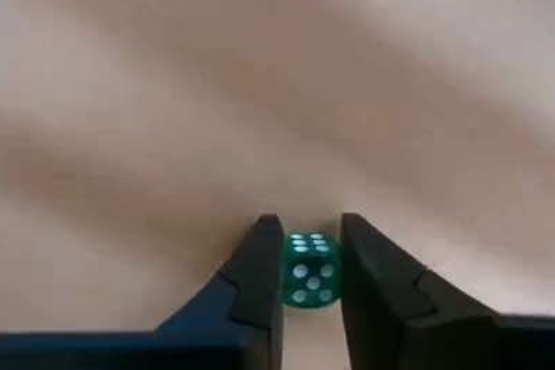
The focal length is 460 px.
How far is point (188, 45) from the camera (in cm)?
10.6
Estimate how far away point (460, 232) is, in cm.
12.7
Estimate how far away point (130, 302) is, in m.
0.118
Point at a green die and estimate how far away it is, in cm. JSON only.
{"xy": [305, 245], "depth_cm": 11.0}
